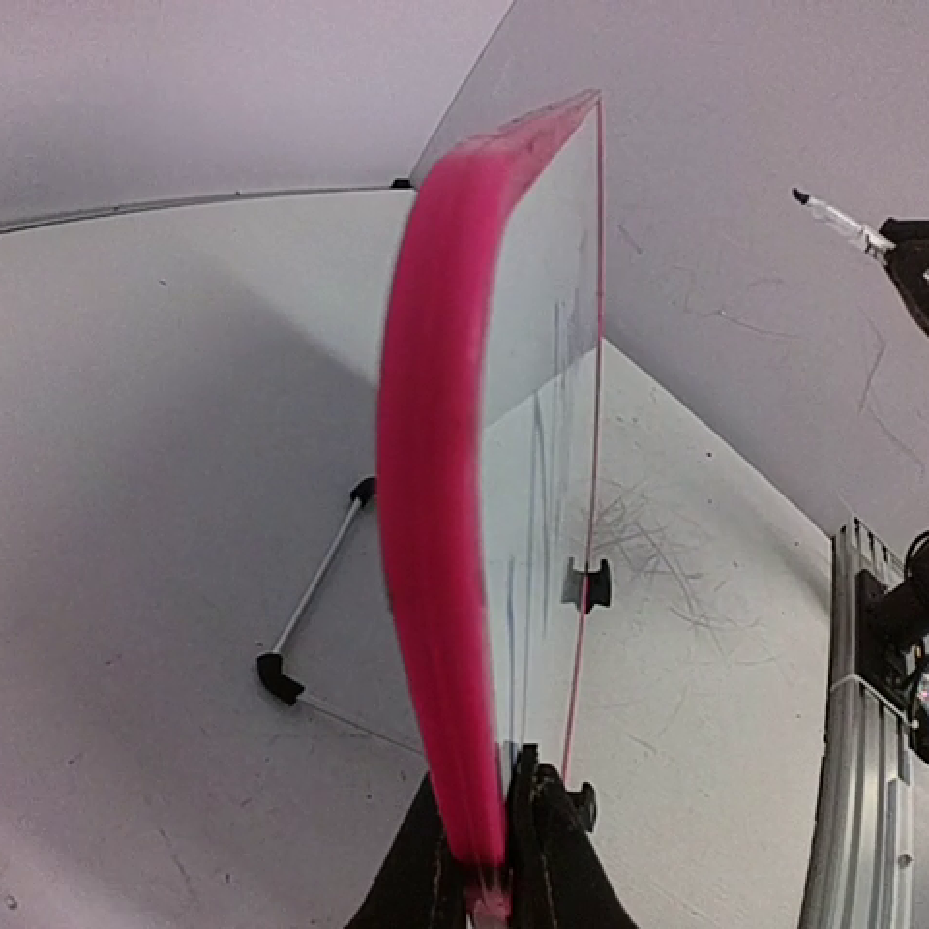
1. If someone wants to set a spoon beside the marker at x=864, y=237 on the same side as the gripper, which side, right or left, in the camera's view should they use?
Left
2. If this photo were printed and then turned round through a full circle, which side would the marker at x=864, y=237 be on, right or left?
Right
